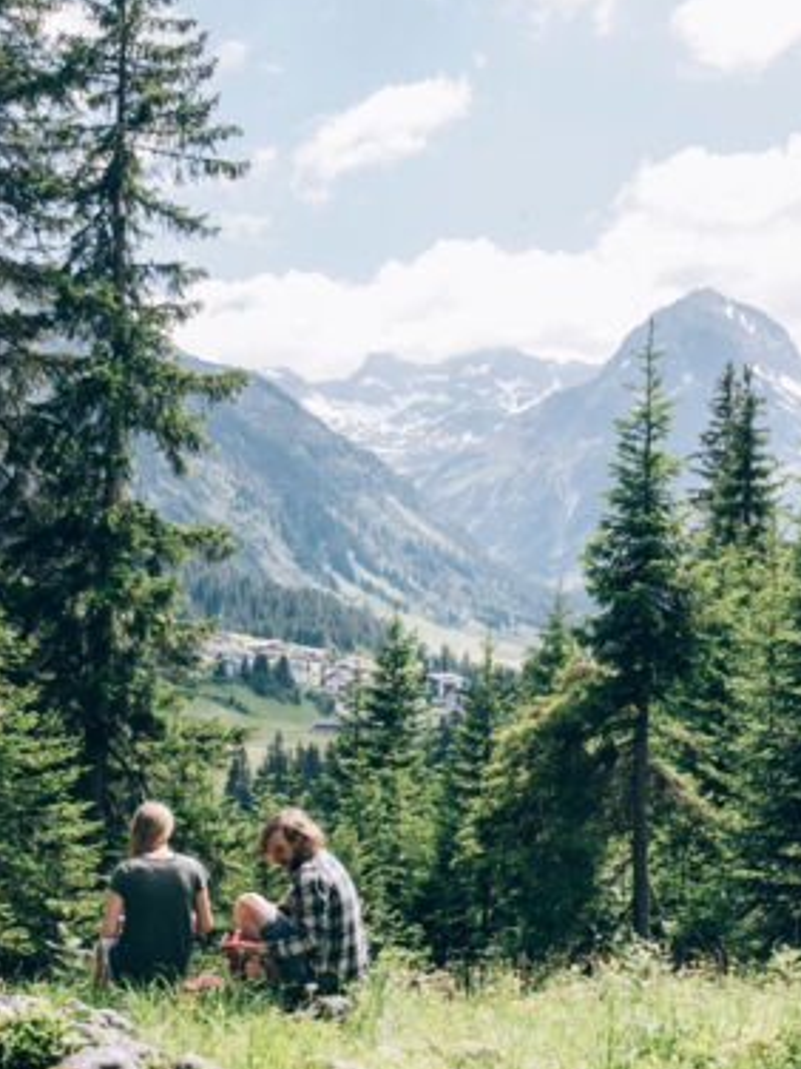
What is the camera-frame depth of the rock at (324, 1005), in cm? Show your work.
Edges: (302, 1010), (351, 1004)
Real span parallel to the image plane ≈ 34.1 cm
Span in pixels = √((351 - 302)² + (1010 - 1004)²) = 49 px
Focal length ≈ 890 px
Depth = focal length × real span / span in pixels = 890 × 34.1 / 49 = 619.4 cm
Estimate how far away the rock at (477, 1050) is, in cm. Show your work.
Edges: (454, 1049), (501, 1055)
Real span parallel to the image plane ≈ 28.9 cm
Span in pixels = √((501 - 454)² + (1055 - 1049)²) = 47 px
Depth = focal length × real span / span in pixels = 890 × 28.9 / 47 = 547.3 cm
